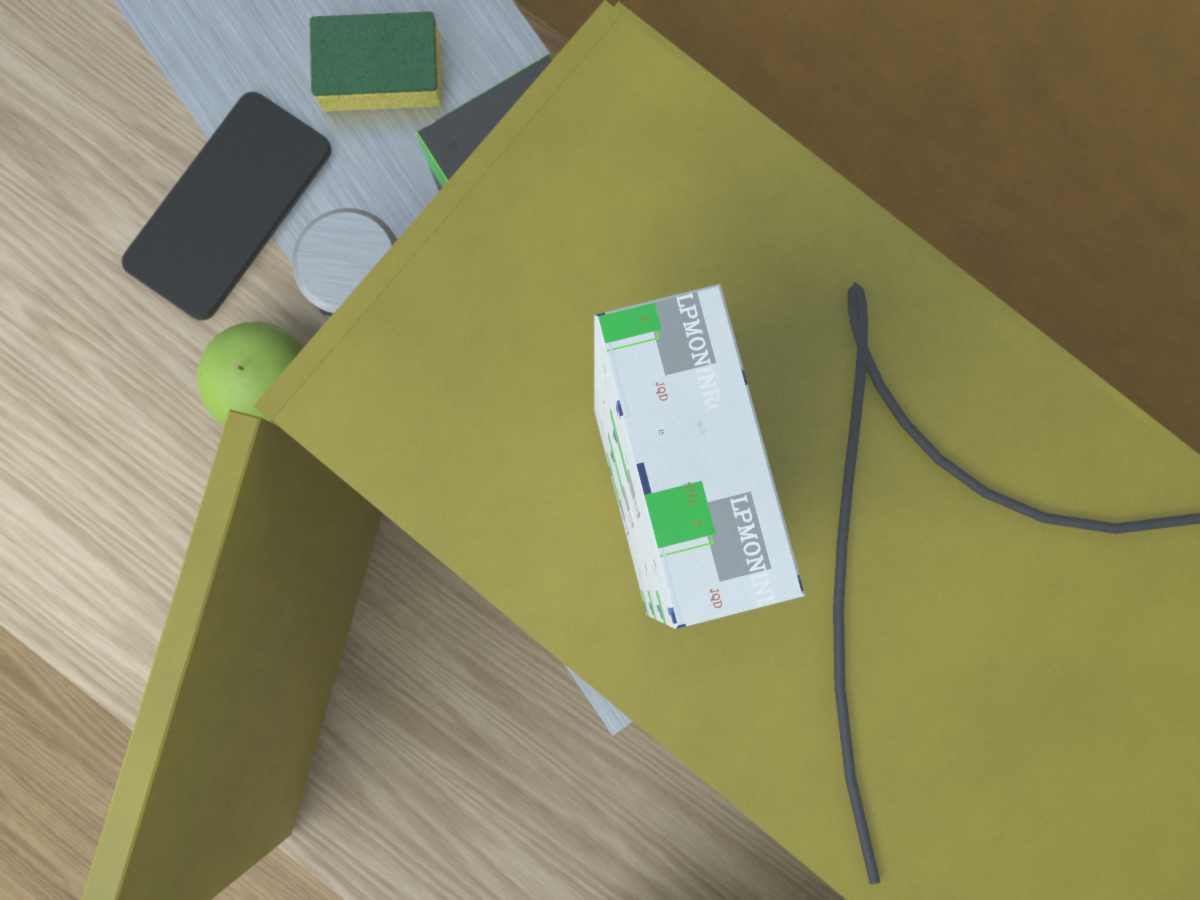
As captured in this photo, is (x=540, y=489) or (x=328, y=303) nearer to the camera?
(x=540, y=489)

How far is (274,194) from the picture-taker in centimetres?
83.8

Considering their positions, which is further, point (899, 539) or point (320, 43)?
point (320, 43)

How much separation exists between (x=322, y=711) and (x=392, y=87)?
1.398 ft

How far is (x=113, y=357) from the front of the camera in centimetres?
83.3

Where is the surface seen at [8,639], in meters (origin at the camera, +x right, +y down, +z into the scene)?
(-0.814, 0.261, 1.639)

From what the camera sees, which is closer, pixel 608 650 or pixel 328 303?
pixel 608 650

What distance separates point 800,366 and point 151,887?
1.181 feet

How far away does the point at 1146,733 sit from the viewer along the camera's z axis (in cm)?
48.7

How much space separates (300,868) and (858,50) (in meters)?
1.24

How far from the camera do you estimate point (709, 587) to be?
31.7 centimetres

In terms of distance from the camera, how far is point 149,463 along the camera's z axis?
2.705ft

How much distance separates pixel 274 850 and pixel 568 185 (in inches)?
52.95

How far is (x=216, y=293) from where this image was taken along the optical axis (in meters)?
0.83

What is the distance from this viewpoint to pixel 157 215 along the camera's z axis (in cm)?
83.6

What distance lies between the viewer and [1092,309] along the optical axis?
1395mm

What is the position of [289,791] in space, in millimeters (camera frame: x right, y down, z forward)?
(-196, 215, 751)

